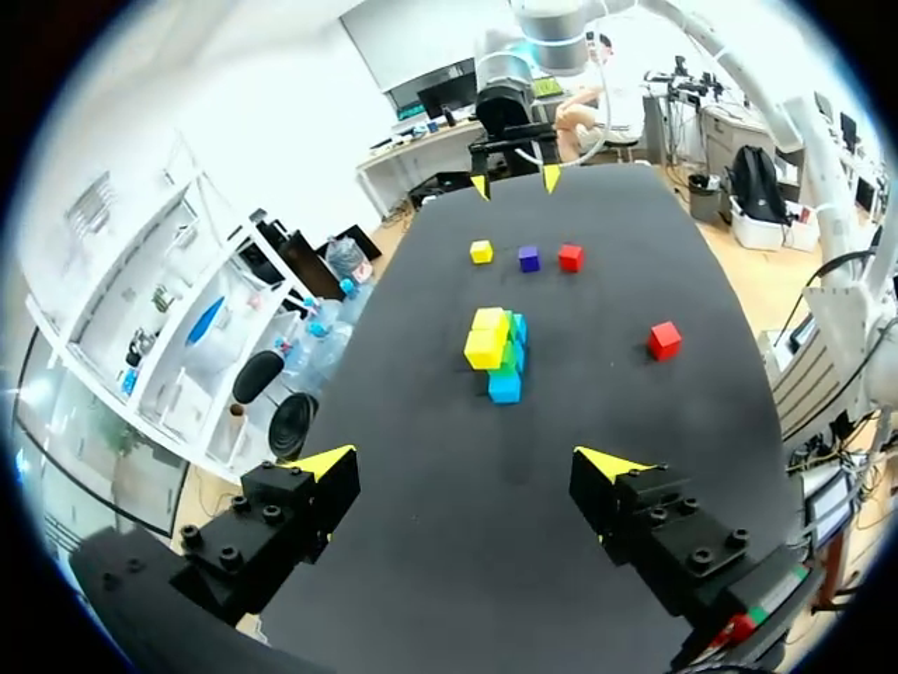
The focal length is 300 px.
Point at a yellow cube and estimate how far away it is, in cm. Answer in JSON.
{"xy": [484, 344], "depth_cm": 30.1}
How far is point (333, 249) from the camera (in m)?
1.98
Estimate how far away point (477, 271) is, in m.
0.53
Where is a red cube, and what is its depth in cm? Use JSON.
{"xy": [665, 340], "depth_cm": 28.2}
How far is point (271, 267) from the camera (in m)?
1.52
